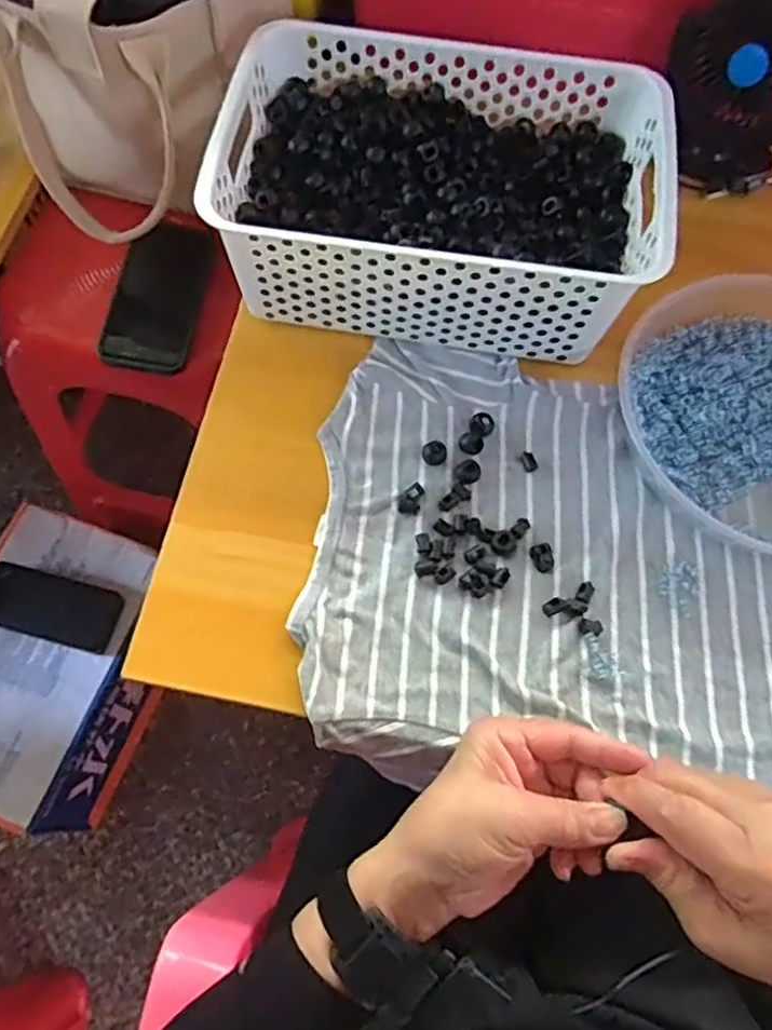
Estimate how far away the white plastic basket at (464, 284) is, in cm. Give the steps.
Endpoints: (199, 166), (678, 228)
True size ≈ 35.8 cm
Apparent size = sqrt((678 - 199)^2 + (228 - 166)^2) = 483 px
Focal length ≈ 700 px
Depth = focal length * true size / apparent size = 700 * 35.8 / 483 = 51.9 cm
